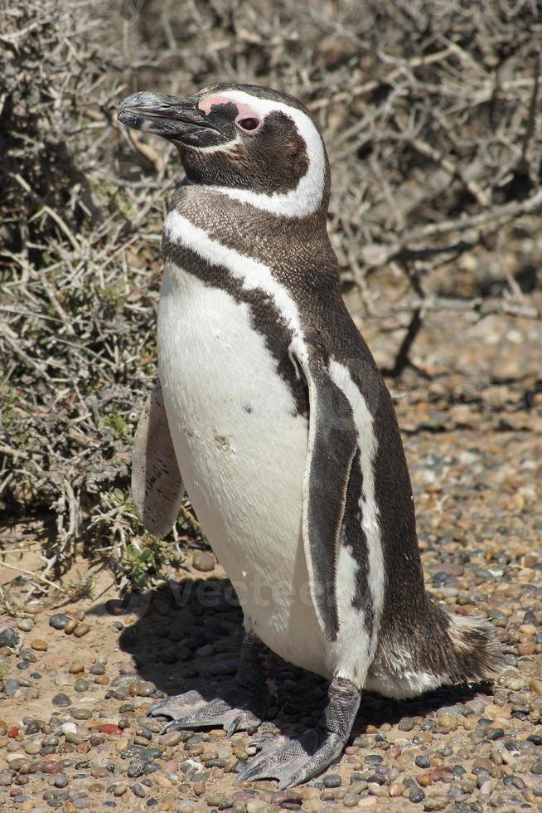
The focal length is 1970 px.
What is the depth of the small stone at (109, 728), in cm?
580.1
